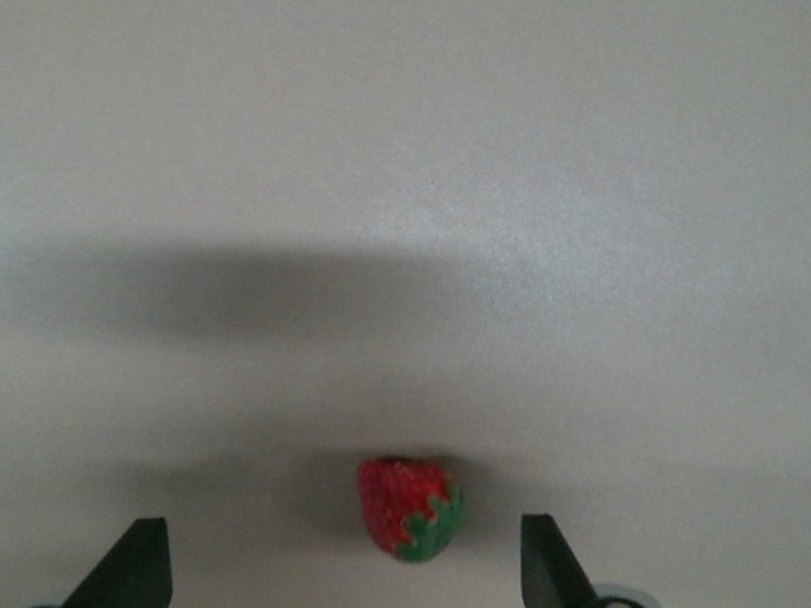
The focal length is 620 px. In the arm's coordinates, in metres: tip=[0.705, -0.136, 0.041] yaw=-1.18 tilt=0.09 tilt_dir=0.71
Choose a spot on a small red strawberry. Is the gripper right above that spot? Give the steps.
Small red strawberry: at (412, 509)
Going straight down, the gripper lands at: (356, 489)
Gap right in the picture ≈ 0.018 m
Gap up in the picture ≈ -0.003 m
Picture right, in the arm's axes = (cos(yaw), sin(yaw)) = (cos(-1.18), sin(-1.18)) = (0.381, -0.925)
Picture up, in the arm's axes = (-sin(yaw), cos(yaw)) = (0.925, 0.381)
Move = gap right × picture right + gap up × picture up = 0.018 × (0.381, -0.925) + (-0.003) × (0.925, 0.381) = (0.004, -0.018) m
Target = tip + move = (0.705, -0.136) + (0.004, -0.018) = (0.709, -0.154) m
Distance to move = √(0.004² + (-0.018)²) = 0.018 m
Lined up (within 0.02 m)? 0.018 < 0.02, so yes
